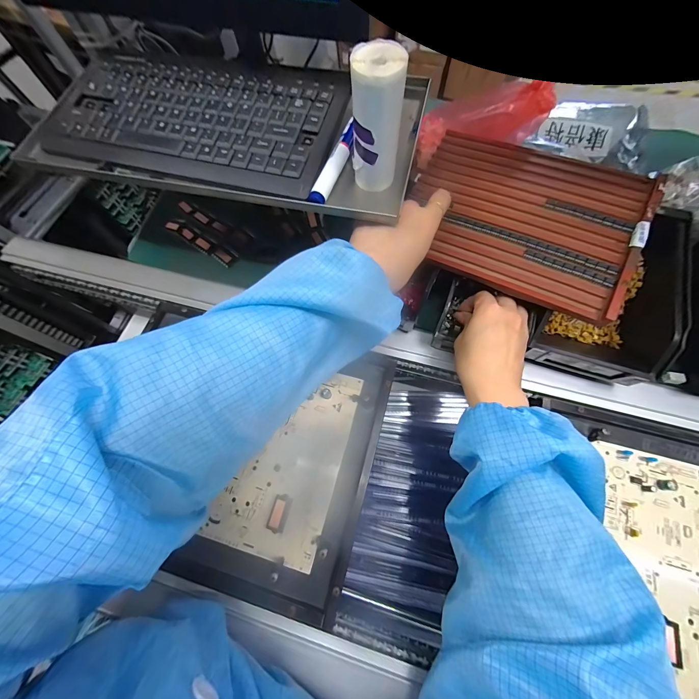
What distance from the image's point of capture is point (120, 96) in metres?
0.328

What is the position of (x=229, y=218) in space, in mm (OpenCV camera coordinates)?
(-184, -199, 465)

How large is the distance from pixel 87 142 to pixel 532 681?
590mm

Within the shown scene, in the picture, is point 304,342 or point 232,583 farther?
point 232,583

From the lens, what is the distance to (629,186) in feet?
1.092

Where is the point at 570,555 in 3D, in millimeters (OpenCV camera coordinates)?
(153, 143, 211)

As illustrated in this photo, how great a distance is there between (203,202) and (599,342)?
1.945 feet

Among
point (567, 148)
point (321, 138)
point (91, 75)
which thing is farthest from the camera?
point (567, 148)

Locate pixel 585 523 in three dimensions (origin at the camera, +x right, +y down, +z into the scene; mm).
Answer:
(171, 126, 221)

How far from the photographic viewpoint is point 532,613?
205 mm

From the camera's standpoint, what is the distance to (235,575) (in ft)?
1.022

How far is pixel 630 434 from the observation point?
1.104ft

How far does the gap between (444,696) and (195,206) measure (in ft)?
2.074

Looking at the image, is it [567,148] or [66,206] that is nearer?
[567,148]

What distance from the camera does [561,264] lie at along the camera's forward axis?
30.4cm

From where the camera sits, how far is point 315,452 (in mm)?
351

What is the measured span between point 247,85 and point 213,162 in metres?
0.100

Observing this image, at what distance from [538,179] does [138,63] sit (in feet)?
1.543

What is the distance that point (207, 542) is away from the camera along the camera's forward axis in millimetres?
320

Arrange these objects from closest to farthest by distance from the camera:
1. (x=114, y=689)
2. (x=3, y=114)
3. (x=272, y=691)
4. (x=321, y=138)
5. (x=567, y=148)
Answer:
(x=114, y=689) → (x=272, y=691) → (x=321, y=138) → (x=567, y=148) → (x=3, y=114)

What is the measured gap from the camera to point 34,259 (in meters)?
0.468

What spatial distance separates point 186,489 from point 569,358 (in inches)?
15.21

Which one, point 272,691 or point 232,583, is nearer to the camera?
point 272,691
